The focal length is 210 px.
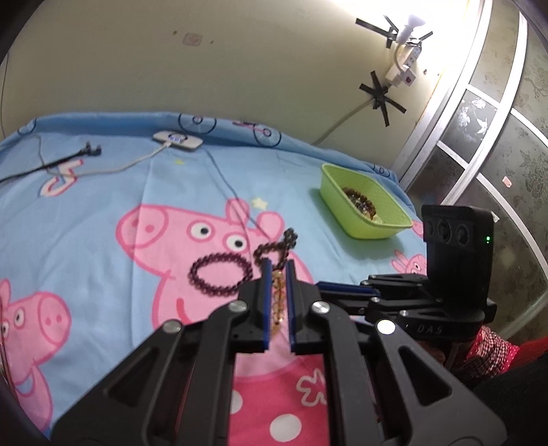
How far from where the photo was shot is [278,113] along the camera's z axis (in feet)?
1.47

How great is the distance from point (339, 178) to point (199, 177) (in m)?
0.28

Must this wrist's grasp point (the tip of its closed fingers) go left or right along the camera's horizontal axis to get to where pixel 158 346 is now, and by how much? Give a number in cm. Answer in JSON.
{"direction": "left", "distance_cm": 4.0}

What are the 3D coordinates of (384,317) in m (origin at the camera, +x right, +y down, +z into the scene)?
(0.075, 0.069, 0.121)

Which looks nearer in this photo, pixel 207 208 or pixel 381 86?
pixel 207 208

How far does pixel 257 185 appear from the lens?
13.82 inches

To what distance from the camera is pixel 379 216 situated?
432 millimetres

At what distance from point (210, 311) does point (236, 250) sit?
8.1 centimetres

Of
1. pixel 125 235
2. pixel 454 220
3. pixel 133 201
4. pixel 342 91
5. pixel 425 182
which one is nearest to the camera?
pixel 454 220

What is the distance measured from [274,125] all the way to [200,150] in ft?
0.63

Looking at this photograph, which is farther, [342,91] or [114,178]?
[342,91]

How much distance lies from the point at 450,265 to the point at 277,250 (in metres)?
0.19

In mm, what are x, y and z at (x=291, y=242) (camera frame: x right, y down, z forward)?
(20, 33, 270)

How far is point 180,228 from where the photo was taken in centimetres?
22.7

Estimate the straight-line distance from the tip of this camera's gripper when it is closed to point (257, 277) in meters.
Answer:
0.10

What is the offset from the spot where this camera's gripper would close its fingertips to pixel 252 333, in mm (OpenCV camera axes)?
(-8, 8, -60)

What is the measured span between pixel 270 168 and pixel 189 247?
0.25 m

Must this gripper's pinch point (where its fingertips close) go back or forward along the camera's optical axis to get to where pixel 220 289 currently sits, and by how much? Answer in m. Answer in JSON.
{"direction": "forward", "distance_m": 0.059}

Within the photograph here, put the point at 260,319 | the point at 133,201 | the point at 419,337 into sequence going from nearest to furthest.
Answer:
the point at 260,319, the point at 419,337, the point at 133,201

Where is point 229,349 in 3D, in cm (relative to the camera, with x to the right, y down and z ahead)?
(-1.6, 4.5, 6.1)

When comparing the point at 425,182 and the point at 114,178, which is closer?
the point at 114,178

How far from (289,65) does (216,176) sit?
29.1 cm

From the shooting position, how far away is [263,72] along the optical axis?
36.7cm

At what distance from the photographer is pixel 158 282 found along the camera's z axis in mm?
171

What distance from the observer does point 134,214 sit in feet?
0.69

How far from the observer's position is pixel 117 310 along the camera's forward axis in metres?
0.13

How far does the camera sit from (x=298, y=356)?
16.6 cm
